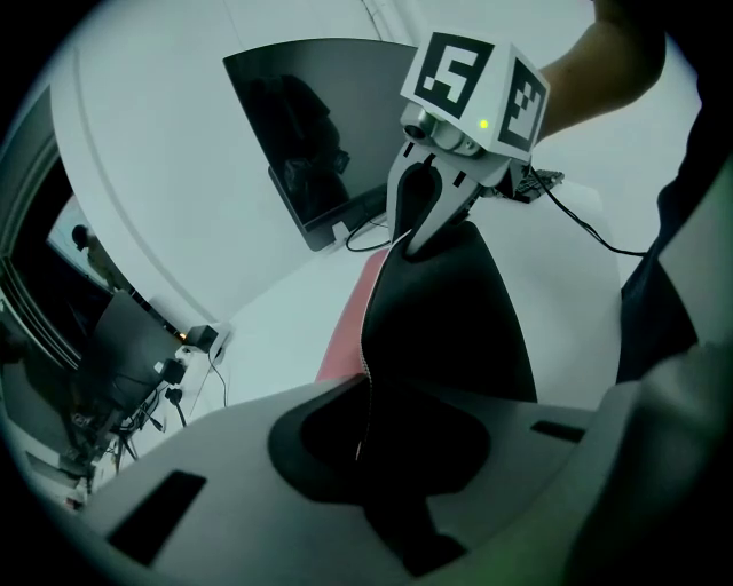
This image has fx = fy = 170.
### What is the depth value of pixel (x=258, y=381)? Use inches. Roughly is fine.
Pixel (x=258, y=381) sits about 9 inches away.

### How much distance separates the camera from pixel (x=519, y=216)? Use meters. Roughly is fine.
Looks like 0.32 meters.

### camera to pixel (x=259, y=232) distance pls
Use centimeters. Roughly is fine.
Its depth is about 41 centimeters.

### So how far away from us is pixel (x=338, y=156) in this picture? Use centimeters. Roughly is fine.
Looks like 28 centimeters.

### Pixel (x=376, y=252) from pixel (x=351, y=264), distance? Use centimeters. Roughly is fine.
Around 6 centimeters, point to point.

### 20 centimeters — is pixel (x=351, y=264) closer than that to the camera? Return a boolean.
false

